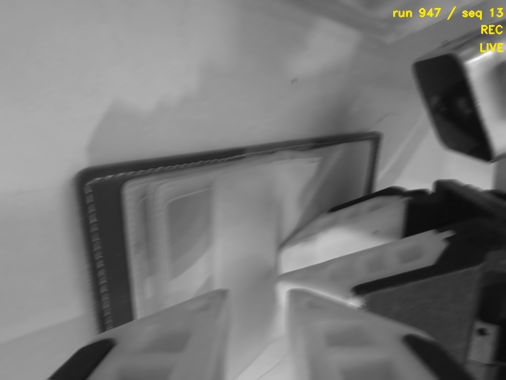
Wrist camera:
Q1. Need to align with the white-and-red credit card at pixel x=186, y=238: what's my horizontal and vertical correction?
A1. 2.5 centimetres to the left and 0.9 centimetres up.

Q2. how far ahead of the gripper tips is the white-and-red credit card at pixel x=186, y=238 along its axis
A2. 2.2 centimetres.

